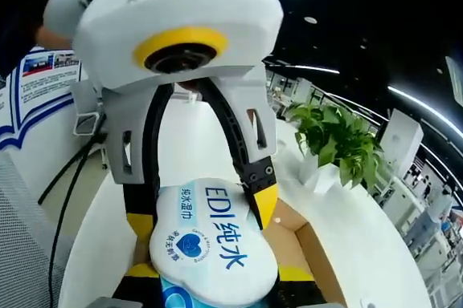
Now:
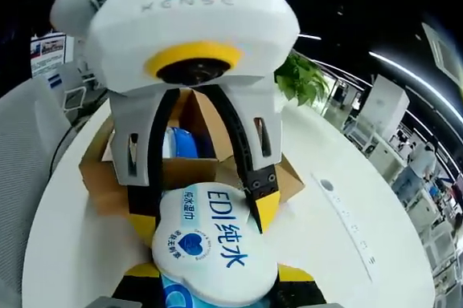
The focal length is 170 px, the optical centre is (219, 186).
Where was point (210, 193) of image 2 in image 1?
moved
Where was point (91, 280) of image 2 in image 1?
out of view
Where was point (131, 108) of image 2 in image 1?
moved
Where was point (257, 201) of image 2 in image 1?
moved
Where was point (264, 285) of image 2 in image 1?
on the gripper
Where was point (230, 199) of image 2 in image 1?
moved
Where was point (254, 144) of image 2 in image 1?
moved
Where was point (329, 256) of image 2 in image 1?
out of view
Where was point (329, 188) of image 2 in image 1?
out of view
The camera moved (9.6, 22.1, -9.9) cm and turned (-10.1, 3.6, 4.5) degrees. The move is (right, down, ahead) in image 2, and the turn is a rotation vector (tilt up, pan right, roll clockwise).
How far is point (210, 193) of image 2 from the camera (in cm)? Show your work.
Same point in image 1: it moved, so can't triangulate
Estimated depth ~ 13.0 cm
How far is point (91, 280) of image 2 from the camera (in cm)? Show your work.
Same point in image 1: out of view, so can't triangulate
Estimated depth ~ 12.9 cm
